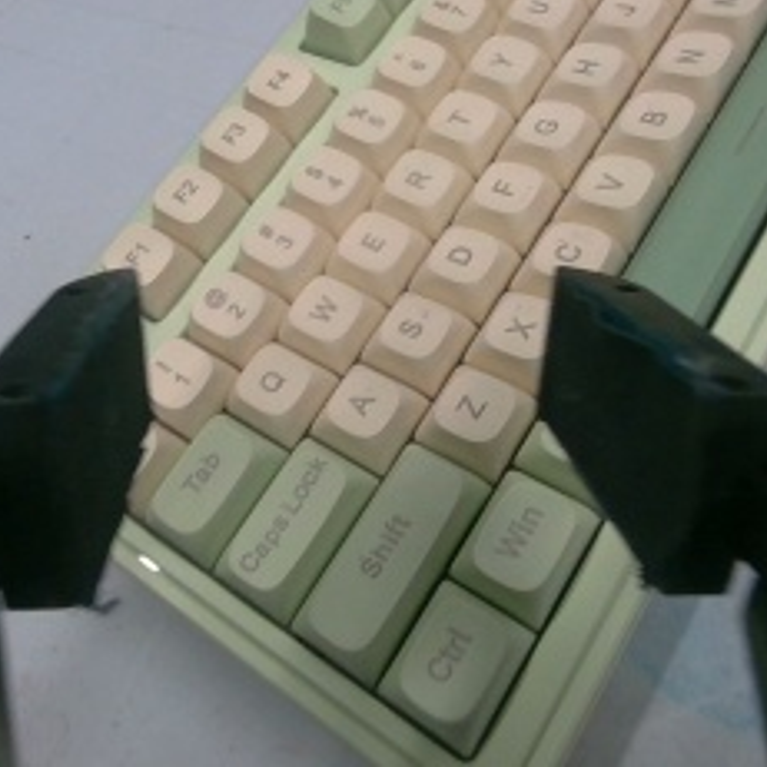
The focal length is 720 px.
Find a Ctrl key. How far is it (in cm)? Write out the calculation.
Position in the image: (463, 655)
Endpoints: (410, 641), (504, 698)
Apparent span = sqrt((504 - 410)^2 + (698 - 641)^2) = 110 px
Actual span: about 1.7 cm
Distance from the camera = focal length * actual span / apparent span = 720 * 1.7 / 110 = 11.1 cm
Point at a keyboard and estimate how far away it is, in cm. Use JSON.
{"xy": [493, 127], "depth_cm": 16.2}
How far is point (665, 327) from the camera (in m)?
0.085
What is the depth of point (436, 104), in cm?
17.2
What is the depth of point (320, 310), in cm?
15.2
